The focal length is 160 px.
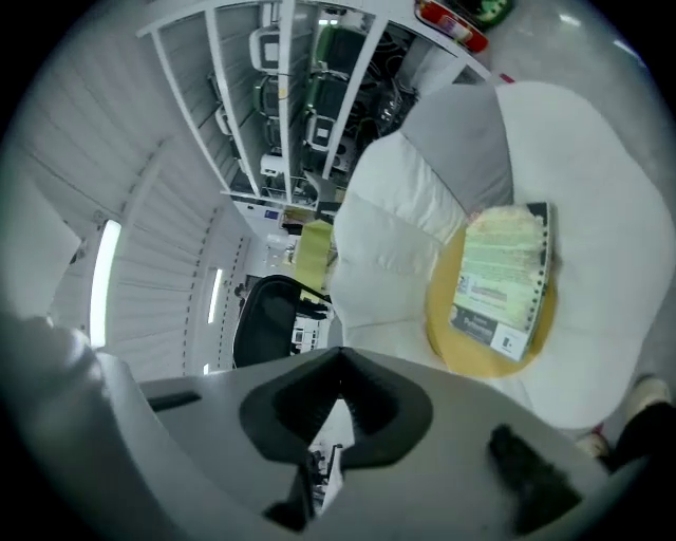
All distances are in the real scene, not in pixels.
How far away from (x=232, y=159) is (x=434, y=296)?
8.327 ft

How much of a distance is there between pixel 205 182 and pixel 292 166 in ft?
7.073

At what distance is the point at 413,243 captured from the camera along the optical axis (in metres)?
0.469

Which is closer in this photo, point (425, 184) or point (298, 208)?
point (425, 184)

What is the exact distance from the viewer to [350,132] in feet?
4.885

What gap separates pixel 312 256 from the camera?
1.875 metres

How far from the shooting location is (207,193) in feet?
7.947

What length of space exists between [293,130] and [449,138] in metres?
1.352

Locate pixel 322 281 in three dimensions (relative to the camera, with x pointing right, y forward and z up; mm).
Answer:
(-228, 1858, -121)

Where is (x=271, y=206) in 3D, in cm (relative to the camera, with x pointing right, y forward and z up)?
(-251.5, 523.5, 232.6)

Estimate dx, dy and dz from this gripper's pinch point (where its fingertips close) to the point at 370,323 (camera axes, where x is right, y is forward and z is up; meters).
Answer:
(0.099, 0.401, -0.120)

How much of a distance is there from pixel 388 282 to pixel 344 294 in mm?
156

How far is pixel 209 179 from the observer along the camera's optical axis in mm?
2102

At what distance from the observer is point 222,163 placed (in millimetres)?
1386

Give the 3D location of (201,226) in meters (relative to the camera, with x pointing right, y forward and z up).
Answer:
(-2.836, 2.541, 0.901)

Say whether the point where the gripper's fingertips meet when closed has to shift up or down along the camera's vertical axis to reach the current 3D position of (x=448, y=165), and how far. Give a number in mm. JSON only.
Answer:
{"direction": "up", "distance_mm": 317}

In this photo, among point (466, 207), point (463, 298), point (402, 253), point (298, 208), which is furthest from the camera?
point (298, 208)

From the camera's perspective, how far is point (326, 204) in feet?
3.523

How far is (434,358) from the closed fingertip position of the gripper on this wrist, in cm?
39.8

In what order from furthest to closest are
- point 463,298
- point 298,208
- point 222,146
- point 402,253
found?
point 298,208, point 222,146, point 402,253, point 463,298

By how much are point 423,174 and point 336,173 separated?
6.859 ft

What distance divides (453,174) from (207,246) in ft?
13.194

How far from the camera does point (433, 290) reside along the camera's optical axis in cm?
44.9

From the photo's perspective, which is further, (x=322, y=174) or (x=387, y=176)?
(x=322, y=174)

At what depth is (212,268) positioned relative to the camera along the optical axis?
311.2 centimetres

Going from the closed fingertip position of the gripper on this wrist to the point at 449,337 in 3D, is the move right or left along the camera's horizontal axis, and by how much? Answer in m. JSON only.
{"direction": "right", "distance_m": 0.279}
